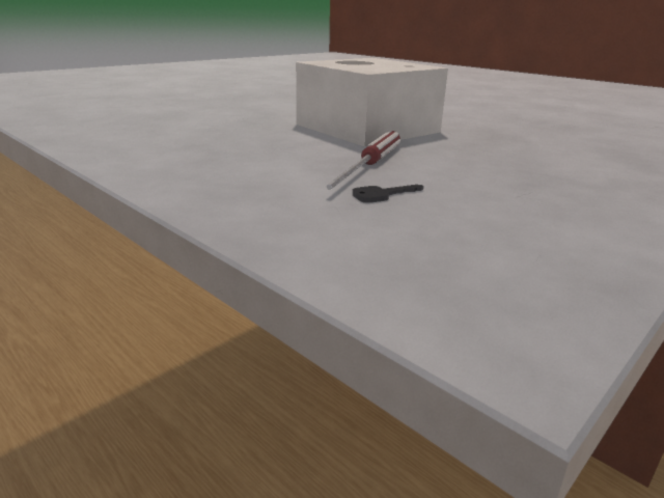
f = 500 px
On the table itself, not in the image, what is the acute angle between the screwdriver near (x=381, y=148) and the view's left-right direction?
67°
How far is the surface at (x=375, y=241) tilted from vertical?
90°
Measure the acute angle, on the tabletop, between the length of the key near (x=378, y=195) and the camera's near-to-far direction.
66°
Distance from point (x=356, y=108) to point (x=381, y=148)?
7cm
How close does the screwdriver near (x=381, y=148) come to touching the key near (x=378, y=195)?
1cm
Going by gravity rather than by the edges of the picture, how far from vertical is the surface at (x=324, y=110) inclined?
0°
